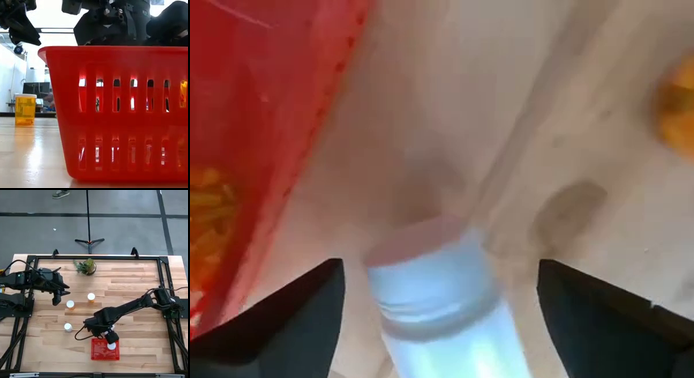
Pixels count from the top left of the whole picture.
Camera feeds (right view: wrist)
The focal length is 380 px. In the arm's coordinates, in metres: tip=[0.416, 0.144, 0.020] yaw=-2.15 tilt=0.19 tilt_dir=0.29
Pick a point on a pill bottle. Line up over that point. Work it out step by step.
Pill bottle: pixel (446, 318)
Where the gripper would land: (447, 272)
Offset right in the picture ≈ 0.000 m
Offset up in the picture ≈ -0.008 m
Picture right, in the arm's axes = (cos(yaw), sin(yaw)) = (cos(-2.15), sin(-2.15)) = (-0.547, -0.837)
Picture up, in the arm's axes = (-sin(yaw), cos(yaw)) = (0.837, -0.547)
Move = offset right × picture right + offset up × picture up = 0.000 × (-0.547, -0.837) + (-0.008) × (0.837, -0.547) = (-0.007, 0.004) m
New position = tip + move = (0.416, 0.144) + (-0.007, 0.004) = (0.409, 0.148) m
Length of the move = √((-0.007)² + 0.004²) = 0.008 m
Lined up before moving (within 0.02 m)? 0.008 < 0.02, so yes
